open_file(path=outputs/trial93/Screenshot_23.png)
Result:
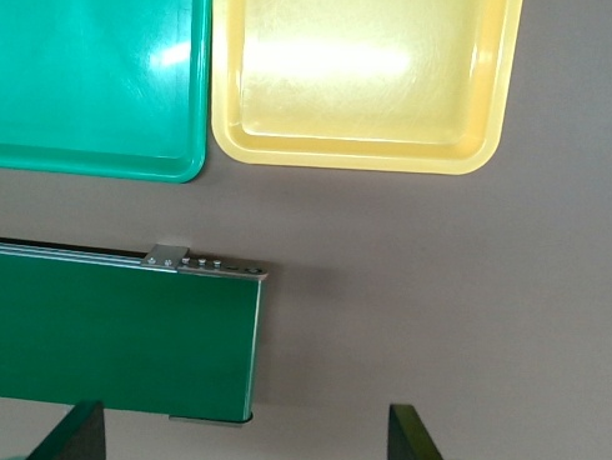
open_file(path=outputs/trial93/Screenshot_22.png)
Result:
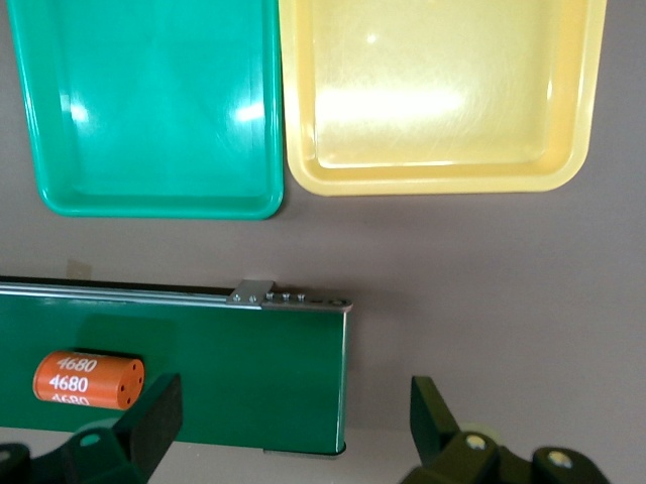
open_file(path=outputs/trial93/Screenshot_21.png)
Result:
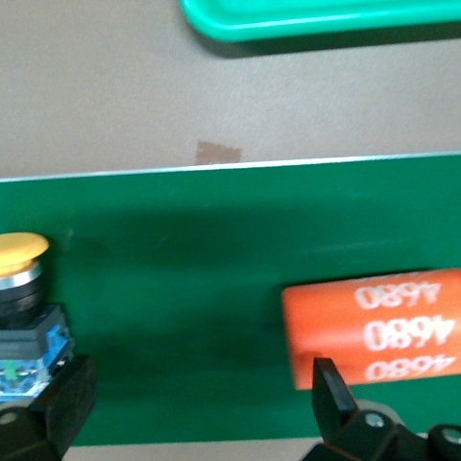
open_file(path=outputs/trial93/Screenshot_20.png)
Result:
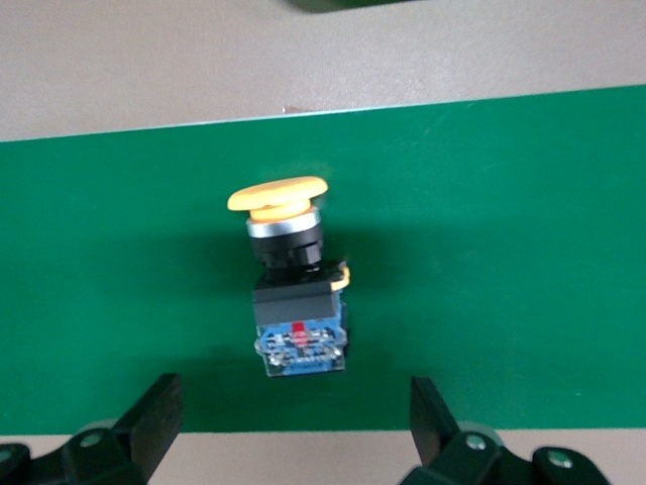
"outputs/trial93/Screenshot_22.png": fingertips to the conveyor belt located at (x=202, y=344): 23 cm.
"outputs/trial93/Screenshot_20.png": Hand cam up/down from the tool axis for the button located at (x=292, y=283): Up.
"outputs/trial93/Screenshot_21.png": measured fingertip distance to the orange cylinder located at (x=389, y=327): 8 cm.
